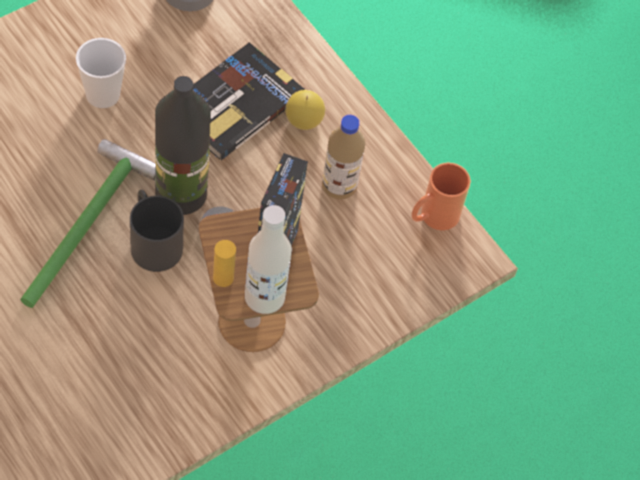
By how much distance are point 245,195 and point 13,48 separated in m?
0.50

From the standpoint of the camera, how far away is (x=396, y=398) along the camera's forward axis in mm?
3411

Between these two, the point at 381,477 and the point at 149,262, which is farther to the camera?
the point at 381,477

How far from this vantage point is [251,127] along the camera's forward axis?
280.6 centimetres

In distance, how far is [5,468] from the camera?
2471 mm

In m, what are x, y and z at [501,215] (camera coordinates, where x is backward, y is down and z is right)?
(-3.666, -0.055, 0.408)

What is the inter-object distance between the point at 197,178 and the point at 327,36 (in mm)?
1315

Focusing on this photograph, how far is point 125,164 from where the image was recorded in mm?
2739

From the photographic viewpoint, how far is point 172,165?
8.534 ft

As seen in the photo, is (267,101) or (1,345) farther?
(267,101)

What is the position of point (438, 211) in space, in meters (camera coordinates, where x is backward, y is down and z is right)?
(-2.708, -0.047, 0.197)

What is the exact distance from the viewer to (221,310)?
7.916ft

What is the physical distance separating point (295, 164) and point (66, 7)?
2.620 feet

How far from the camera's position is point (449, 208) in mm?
2695

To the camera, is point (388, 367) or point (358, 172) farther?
point (388, 367)

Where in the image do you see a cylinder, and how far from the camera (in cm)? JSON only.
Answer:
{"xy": [224, 263], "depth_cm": 237.3}

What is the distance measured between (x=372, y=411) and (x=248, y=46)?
0.89m

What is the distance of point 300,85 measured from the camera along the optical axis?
2.86 m
